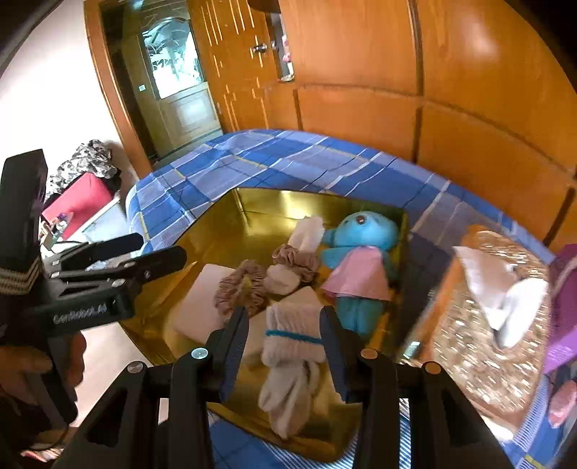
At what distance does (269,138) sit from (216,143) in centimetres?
22.1

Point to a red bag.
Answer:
(79, 201)

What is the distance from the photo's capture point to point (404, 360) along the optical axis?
4.27 inches

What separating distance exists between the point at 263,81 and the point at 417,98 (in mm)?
1121

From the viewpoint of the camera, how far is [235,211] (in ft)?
1.227

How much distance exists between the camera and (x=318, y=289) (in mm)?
246

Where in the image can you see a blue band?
(293,335)

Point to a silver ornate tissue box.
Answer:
(477, 311)

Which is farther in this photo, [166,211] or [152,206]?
[152,206]

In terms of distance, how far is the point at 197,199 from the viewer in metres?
0.452

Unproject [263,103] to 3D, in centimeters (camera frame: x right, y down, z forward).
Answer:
(-13.4, -97.0, 120.7)

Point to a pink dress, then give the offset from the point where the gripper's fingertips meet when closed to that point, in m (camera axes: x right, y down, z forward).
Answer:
(358,260), offset (0.078, -0.028, 0.095)

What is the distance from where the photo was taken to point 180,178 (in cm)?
56.2

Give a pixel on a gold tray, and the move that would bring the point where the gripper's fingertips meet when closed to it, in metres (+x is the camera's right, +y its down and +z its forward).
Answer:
(224,231), offset (-0.100, -0.071, 0.228)

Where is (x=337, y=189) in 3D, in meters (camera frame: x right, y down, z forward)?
(0.097, -0.113, 0.378)

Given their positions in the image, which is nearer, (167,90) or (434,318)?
(434,318)

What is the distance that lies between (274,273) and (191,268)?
14.3 centimetres

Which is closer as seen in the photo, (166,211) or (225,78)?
(166,211)

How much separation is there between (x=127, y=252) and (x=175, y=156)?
10.704 feet

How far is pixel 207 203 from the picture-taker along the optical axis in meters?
0.431

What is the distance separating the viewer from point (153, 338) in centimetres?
24.1

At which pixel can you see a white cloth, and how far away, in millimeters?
[308,233], 264 millimeters

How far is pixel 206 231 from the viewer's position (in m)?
0.325
